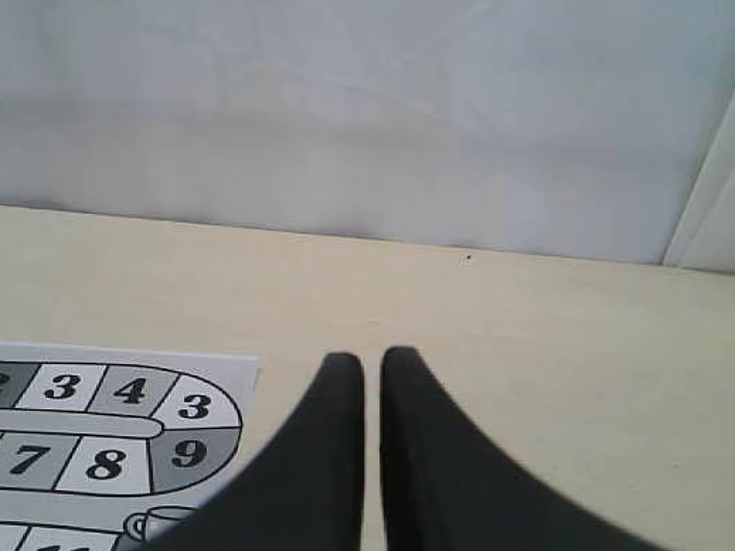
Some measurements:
> whether pixel (492, 370) is farther from the viewer than pixel (463, 136)
(Y/N)
N
> For this image, determine the depth of pixel (452, 184). Answer in a sentence.
The camera is separated from pixel (452, 184) by 0.701 meters.
> Along the viewing direction, how far away is pixel (623, 189)? Answer in a sentence.
The z-distance from the camera to pixel (623, 189) is 0.698 meters.
> Kindly provide the distance between pixel (33, 337) and pixel (84, 402). Answer in a sentence.
The Euclidean distance from pixel (33, 337) to pixel (84, 402) measures 0.092 meters.
> Pixel (140, 245) and pixel (84, 402): which is further from the camera? Answer in a sentence.
From the camera's viewpoint, the farther of pixel (140, 245) and pixel (84, 402) is pixel (140, 245).
